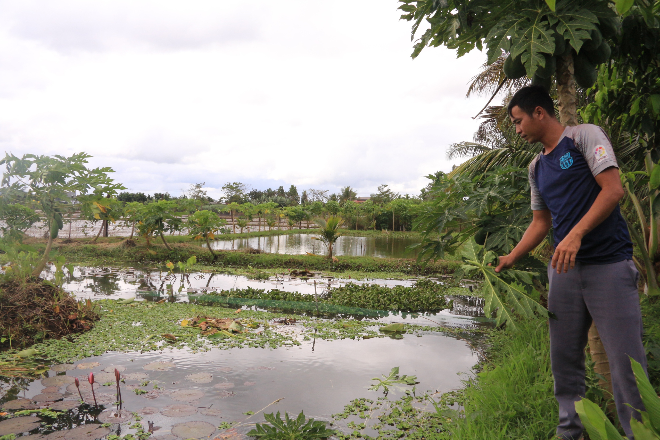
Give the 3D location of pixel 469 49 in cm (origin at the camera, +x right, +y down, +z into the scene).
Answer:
(82, -101, 230)

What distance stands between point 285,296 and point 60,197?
3485mm

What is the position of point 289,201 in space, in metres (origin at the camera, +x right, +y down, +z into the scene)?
(-4.49, -2.01, 43.22)

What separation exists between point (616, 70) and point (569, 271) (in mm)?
1861

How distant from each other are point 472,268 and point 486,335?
2.92 meters

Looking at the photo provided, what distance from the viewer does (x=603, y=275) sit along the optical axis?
156cm

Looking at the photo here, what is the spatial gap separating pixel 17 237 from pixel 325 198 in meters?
49.9

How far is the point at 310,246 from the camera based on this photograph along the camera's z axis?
18.7 meters

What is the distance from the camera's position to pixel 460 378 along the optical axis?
3.37 metres

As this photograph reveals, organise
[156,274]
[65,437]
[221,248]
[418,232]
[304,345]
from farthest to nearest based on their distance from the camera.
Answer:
[221,248], [156,274], [304,345], [418,232], [65,437]

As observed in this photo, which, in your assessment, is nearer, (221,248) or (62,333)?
(62,333)

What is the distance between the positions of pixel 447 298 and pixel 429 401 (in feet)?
14.8

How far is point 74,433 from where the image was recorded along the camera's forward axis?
2297 mm

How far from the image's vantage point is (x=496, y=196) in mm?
2641

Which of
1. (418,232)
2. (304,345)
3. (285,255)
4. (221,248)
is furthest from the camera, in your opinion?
(221,248)

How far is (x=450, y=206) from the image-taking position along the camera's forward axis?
2979 mm

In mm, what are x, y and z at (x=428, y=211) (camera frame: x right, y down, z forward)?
(784, -66, 3105)

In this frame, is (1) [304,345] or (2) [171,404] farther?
(1) [304,345]

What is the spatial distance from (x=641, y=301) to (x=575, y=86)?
2.89 metres

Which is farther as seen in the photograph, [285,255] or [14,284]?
[285,255]

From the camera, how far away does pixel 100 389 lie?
2889 millimetres

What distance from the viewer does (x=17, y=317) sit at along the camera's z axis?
402 centimetres

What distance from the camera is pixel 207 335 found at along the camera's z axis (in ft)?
14.2
